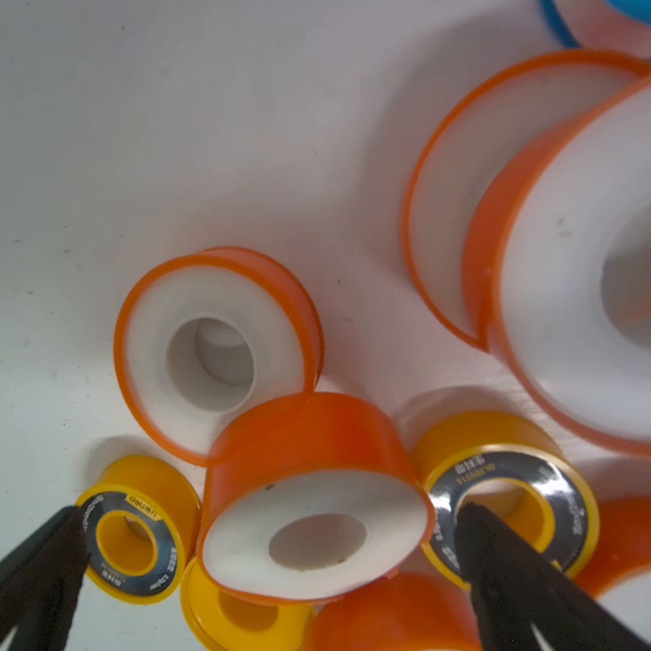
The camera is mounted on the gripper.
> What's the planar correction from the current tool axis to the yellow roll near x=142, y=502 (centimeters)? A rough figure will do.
6 cm left, 4 cm down
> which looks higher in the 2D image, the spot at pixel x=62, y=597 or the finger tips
the finger tips
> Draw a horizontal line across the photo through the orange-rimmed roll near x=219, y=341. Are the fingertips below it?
yes
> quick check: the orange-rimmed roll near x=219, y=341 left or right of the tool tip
left
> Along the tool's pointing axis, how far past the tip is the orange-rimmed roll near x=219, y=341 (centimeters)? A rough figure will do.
6 cm
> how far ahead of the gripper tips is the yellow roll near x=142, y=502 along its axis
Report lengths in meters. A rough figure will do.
0.04 m
